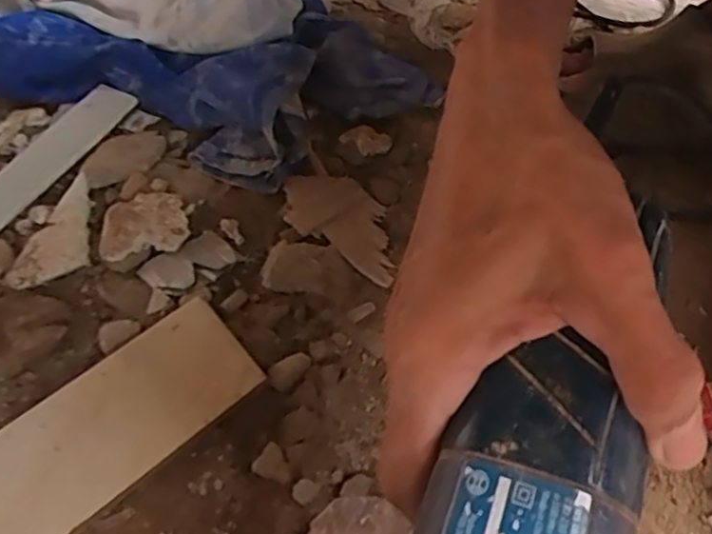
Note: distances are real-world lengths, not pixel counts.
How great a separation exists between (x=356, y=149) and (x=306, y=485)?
24.2cm

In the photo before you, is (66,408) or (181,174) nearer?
(66,408)

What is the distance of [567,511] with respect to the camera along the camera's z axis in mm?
170

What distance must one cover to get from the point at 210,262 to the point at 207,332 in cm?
6.4

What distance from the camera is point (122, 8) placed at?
1.814 ft

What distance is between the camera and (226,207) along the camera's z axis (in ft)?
1.605

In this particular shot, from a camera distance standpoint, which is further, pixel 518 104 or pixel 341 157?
pixel 341 157

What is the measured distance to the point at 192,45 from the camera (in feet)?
1.719

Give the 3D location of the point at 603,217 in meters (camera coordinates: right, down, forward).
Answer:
(0.073, -0.014, 0.176)

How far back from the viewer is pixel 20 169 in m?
0.501

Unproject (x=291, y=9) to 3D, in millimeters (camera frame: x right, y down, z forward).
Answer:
(-53, -221, 533)

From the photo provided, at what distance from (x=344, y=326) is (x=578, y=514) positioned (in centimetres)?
26.1

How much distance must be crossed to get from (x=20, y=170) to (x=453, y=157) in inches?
15.72

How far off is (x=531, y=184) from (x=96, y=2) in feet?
1.616

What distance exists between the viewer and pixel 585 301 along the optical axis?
0.178 metres

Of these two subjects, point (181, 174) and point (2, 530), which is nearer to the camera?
point (2, 530)

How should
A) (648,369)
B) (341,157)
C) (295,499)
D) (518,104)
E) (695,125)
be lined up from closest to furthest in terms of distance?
(648,369) → (518,104) → (295,499) → (695,125) → (341,157)

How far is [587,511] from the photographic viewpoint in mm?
169

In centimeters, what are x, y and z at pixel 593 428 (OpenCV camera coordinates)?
(6.8, 4.5, 17.7)

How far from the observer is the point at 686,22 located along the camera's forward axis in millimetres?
428

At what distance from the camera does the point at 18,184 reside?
1.644 feet

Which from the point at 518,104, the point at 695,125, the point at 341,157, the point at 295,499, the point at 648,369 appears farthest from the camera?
the point at 341,157

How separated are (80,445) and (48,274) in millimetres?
126
